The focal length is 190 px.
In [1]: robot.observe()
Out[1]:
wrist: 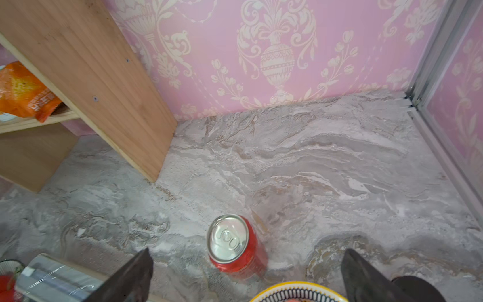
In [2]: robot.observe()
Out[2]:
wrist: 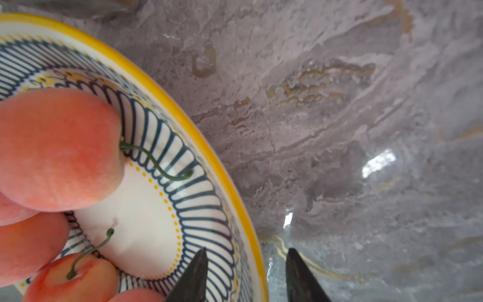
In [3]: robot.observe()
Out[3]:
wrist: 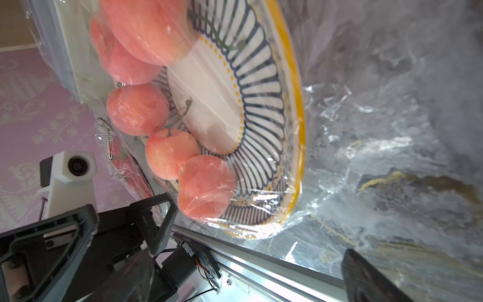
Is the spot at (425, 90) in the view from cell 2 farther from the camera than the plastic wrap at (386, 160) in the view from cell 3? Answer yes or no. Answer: No.
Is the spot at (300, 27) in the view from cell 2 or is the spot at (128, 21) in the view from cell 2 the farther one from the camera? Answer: The spot at (128, 21) in the view from cell 2.
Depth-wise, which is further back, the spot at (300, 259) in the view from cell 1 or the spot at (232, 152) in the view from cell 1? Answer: The spot at (232, 152) in the view from cell 1.
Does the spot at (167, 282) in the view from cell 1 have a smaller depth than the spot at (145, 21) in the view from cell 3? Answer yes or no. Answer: No.
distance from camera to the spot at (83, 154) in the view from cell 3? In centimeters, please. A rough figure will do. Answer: Roughly 23 cm.
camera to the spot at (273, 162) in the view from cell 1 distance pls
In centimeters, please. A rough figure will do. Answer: Roughly 43 cm.
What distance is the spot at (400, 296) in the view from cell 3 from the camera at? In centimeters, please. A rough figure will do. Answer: Roughly 7 cm.
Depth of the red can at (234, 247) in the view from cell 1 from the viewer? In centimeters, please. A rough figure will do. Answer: Roughly 23 cm.
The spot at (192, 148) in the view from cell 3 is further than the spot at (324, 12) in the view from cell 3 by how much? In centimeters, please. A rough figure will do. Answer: Roughly 11 cm.
